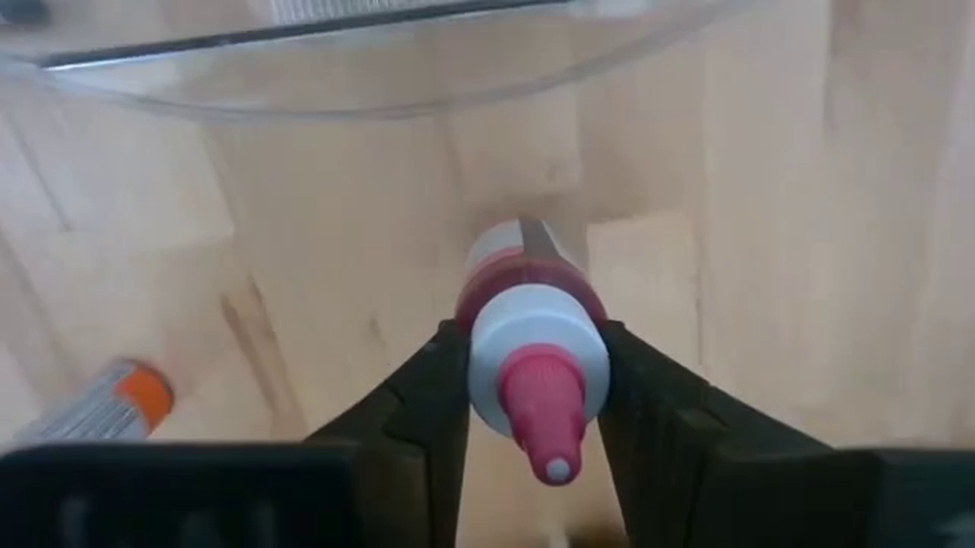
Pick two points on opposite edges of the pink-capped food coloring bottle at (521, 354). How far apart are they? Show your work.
Actual size: about 2.4 cm
Endpoints: (470, 363), (602, 341)
Apparent size = sqrt((602 - 470)^2 + (363 - 341)^2) = 134 px
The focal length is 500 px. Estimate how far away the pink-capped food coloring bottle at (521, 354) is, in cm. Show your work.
Distance = focal length * actual size / apparent size = 500 * 2.4 / 134 = 9.0 cm
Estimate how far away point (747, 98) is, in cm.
17.6
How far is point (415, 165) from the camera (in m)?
0.19
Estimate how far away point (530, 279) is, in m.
0.11
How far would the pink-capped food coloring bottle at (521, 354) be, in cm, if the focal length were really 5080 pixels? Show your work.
Distance = focal length * actual size / apparent size = 5080 * 2.4 / 134 = 91.0 cm
